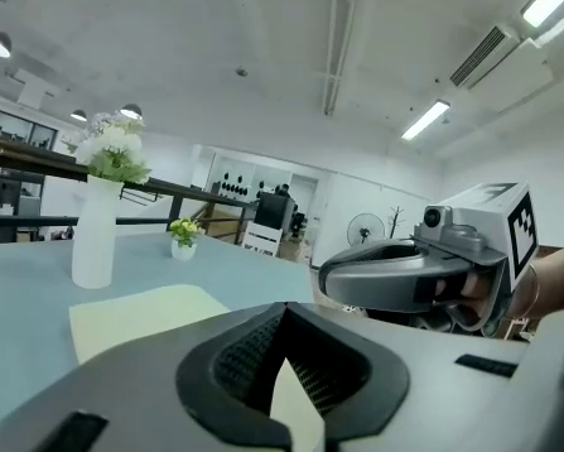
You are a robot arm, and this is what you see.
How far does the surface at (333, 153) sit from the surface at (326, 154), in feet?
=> 0.5 ft
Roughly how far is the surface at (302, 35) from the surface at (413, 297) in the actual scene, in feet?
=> 10.8 ft
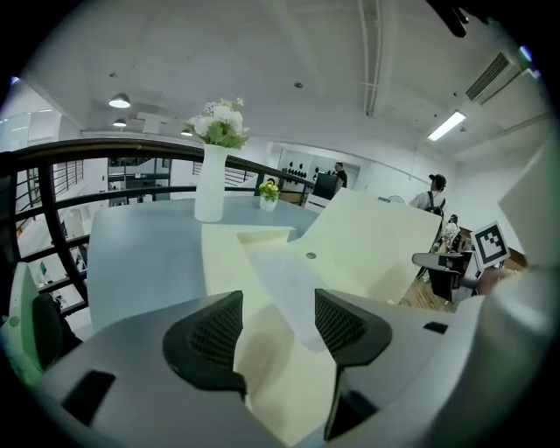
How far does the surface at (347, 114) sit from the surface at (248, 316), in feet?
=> 14.6 ft
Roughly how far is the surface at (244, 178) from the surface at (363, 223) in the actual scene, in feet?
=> 16.5 ft
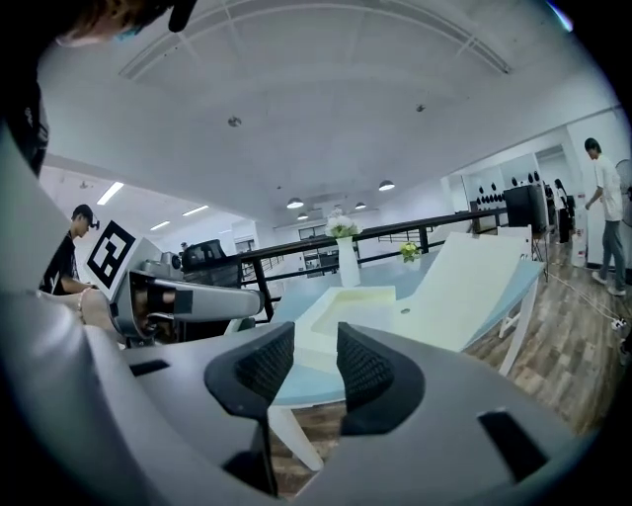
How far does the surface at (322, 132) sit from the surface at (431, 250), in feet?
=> 10.6 ft
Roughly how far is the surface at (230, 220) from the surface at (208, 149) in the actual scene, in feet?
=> 10.8 ft
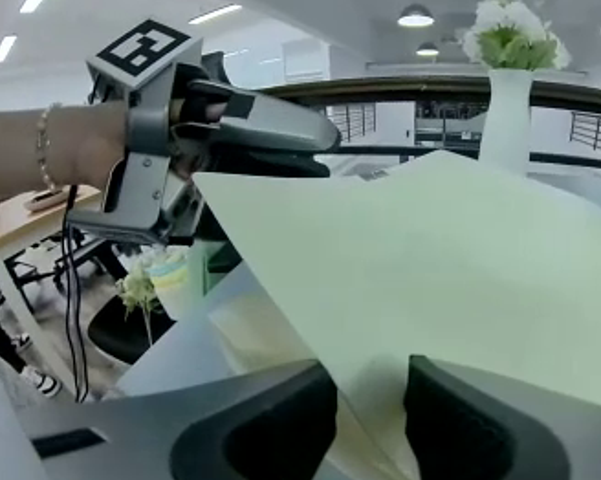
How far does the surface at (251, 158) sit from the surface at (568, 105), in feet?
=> 3.0 ft
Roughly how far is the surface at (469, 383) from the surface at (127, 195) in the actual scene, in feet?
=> 0.6 ft
